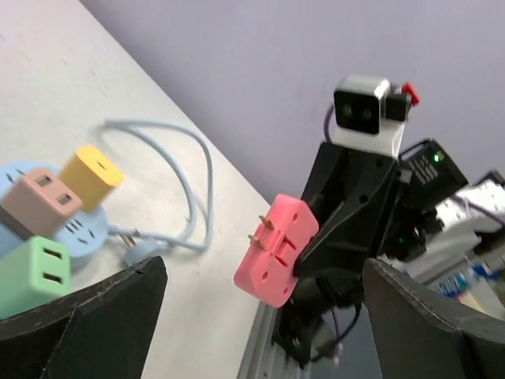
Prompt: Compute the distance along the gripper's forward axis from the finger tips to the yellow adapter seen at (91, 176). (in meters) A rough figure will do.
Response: about 0.14 meters

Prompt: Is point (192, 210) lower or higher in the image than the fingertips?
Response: higher

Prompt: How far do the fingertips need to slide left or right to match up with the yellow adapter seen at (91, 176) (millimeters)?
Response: 153 millimeters left

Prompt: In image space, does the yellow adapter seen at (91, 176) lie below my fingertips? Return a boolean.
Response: false

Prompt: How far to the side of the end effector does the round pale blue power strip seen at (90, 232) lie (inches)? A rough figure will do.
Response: 6 inches left

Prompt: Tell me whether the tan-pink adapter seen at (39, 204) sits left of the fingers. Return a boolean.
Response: true

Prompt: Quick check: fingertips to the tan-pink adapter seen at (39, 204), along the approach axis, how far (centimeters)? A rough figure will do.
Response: about 9 centimeters

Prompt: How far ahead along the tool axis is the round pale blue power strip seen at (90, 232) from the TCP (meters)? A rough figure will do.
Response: about 0.12 meters

